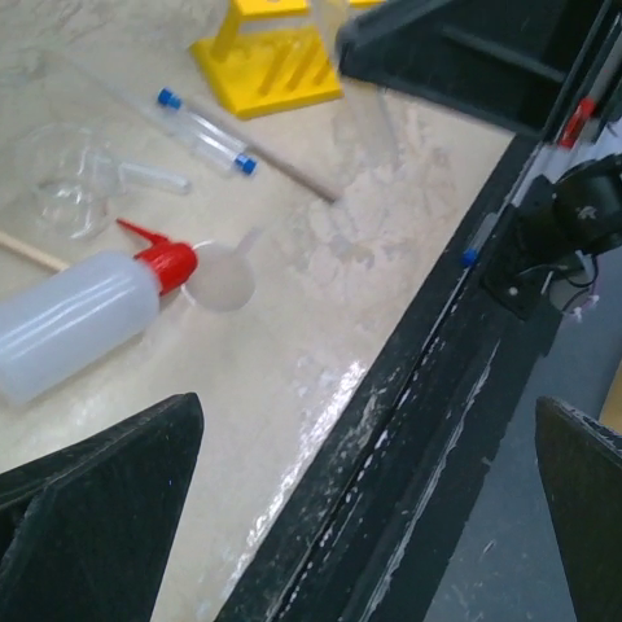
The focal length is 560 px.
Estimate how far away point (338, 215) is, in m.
0.530
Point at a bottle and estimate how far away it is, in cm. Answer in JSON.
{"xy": [36, 337], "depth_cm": 32.5}
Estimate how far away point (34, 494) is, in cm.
8.1
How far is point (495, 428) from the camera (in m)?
0.547
